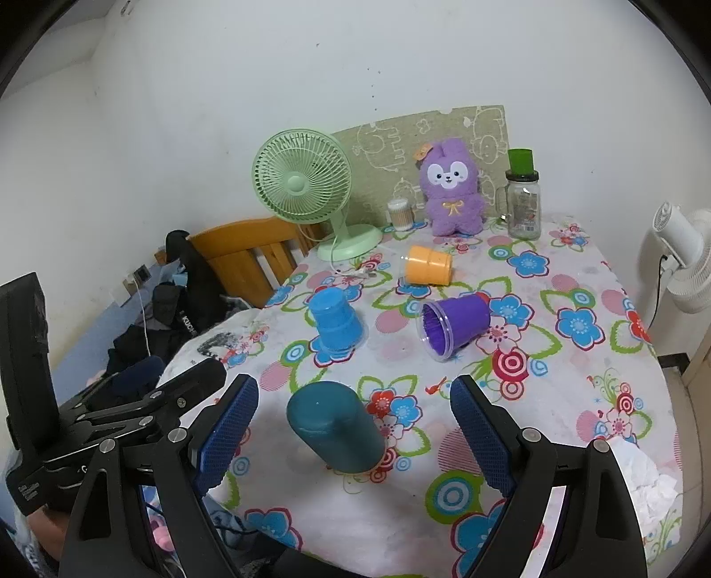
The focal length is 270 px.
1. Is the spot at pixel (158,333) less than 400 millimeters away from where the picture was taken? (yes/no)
no
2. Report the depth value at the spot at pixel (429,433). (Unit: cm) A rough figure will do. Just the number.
26
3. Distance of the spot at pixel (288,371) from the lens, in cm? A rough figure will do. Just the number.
40
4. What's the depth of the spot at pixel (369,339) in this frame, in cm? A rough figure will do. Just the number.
40
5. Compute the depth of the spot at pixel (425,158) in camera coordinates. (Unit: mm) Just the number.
543
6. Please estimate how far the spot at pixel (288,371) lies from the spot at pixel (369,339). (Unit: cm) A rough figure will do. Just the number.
13
